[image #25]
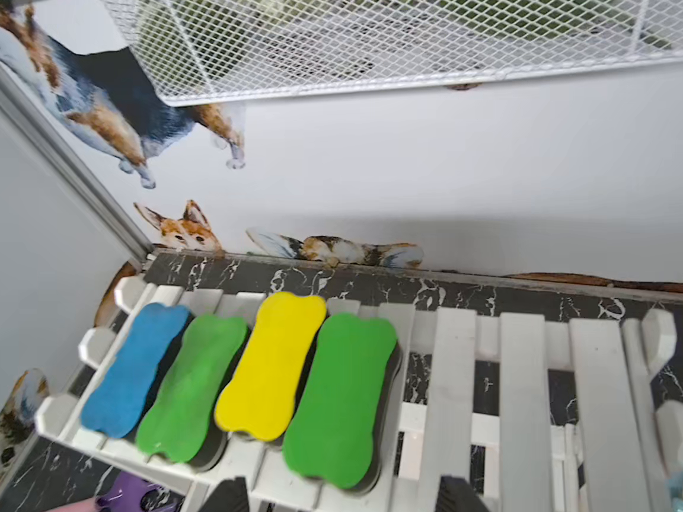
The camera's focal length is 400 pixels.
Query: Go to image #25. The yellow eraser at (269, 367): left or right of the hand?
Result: left
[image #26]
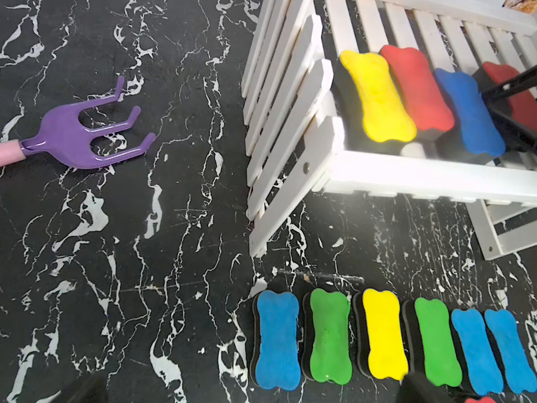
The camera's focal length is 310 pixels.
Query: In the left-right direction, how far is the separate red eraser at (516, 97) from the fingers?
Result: 19.4cm right
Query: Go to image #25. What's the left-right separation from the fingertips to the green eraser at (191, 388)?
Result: 7.6cm left
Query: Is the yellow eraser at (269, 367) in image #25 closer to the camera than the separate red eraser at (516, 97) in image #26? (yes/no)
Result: yes
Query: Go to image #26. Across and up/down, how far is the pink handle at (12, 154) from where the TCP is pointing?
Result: 20.8cm left; 1.0cm up
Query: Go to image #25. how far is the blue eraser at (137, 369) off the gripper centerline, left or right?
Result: 11.2cm left
